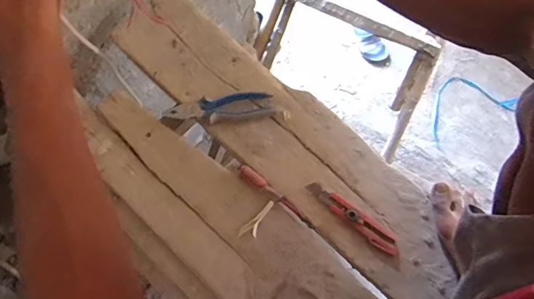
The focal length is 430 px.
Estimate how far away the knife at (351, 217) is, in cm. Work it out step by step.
Edge pixels: (306, 185), (398, 251)
Actual size parallel to the image plane ~ 18.3 cm
Size in pixels = sqrt((398 - 306)**2 + (251 - 185)**2) = 113 px
Depth = focal length * actual size / size in pixels = 430 * 18.3 / 113 = 69.6 cm
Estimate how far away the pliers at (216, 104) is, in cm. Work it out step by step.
Edge pixels: (164, 110), (271, 97)
Actual size parallel to the image plane ~ 18.7 cm
Size in pixels = sqrt((271 - 164)**2 + (110 - 97)**2) = 108 px
Depth = focal length * actual size / size in pixels = 430 * 18.7 / 108 = 74.5 cm
